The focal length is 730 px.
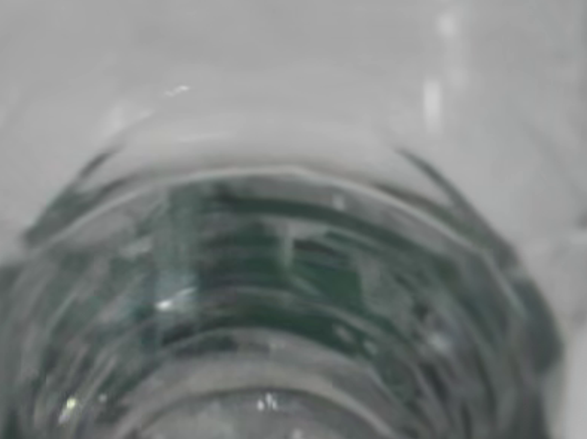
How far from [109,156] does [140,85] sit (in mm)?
62

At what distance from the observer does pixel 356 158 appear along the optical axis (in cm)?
29.5

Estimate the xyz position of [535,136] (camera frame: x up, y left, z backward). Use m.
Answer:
(0.035, -0.101, -0.318)

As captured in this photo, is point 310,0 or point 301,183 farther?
point 310,0

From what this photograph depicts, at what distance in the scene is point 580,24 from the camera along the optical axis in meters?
0.41

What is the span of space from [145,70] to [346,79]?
0.10 metres

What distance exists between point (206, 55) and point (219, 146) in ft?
0.27

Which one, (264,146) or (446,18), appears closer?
(264,146)

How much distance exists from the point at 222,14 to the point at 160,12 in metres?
0.03

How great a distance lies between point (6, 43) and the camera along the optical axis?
35.3cm

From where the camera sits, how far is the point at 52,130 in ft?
0.98

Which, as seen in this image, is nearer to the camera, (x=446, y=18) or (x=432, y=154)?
(x=432, y=154)

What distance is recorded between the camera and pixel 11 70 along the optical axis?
33.3cm

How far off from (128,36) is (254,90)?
3.16 inches

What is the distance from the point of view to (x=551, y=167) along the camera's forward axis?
298 millimetres

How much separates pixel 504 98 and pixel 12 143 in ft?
0.71

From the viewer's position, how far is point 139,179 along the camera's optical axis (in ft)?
0.88

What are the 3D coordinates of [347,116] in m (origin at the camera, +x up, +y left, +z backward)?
(0.045, -0.024, -0.323)

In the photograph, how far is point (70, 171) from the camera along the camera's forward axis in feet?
0.90

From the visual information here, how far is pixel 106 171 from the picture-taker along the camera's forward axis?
0.903ft

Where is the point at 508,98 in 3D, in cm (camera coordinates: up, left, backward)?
(5.5, -9.8, -34.4)
